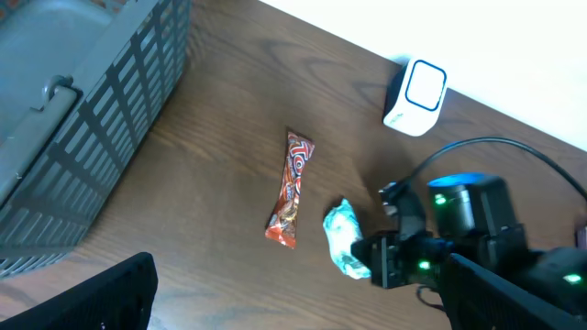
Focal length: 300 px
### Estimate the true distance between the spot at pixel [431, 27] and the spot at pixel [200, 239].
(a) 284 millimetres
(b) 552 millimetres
b

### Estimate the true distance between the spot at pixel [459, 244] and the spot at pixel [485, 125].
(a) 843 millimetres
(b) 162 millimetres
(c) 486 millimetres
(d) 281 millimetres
c

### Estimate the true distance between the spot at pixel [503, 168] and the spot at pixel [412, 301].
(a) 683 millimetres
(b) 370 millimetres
b

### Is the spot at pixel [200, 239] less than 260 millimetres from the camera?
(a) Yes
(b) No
b

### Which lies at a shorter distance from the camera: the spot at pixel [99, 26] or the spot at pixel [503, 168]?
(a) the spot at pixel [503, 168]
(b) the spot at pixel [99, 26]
b

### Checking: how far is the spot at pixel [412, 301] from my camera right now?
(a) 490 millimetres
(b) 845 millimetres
a

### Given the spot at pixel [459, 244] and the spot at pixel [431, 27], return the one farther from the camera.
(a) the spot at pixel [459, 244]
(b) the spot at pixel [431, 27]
b

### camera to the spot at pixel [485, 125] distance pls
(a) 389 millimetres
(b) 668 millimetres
b

